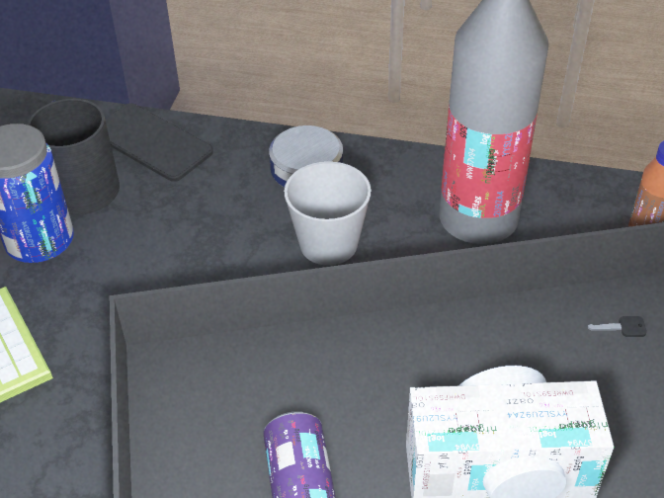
The real-world distance between the key at (625, 326) and the bottle at (662, 185) is approximately 0.151 m.
Measured from the camera, the bottle at (662, 185) is 1.037 m away.
The distance separating the box at (505, 432) and pixel (570, 375) is roughly 0.175 m.
Subtracting the depth of the box at (505, 432) from that of the key at (625, 326) gives 0.184 m.
